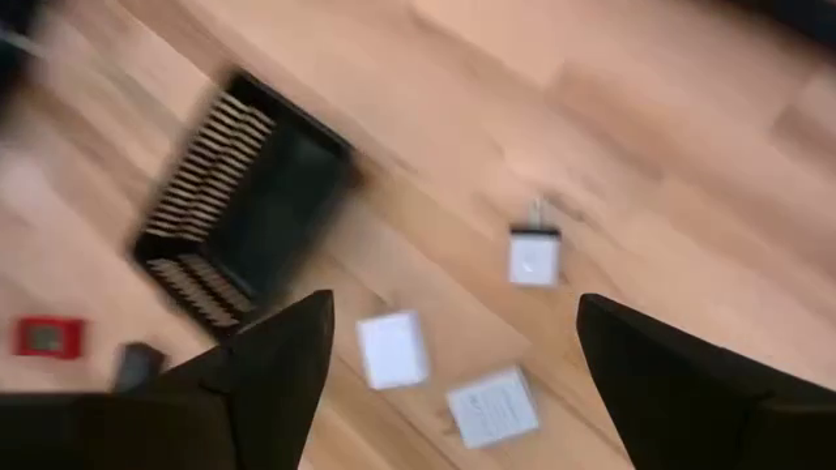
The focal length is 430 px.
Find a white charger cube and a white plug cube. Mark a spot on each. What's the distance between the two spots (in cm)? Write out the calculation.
White charger cube: pixel (396, 363), depth ≈ 25.5 cm
White plug cube: pixel (536, 242), depth ≈ 24.0 cm
Gap across the image ≈ 10.8 cm
Depth gap = 25.5 − 24.0 = 1.5 cm
Total distance = √(gap across the image² + depth gap²) = √(10.8² + 1.5²) = 10.9 cm
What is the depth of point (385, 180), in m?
0.289
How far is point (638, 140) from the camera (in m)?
0.246
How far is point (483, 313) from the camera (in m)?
0.269
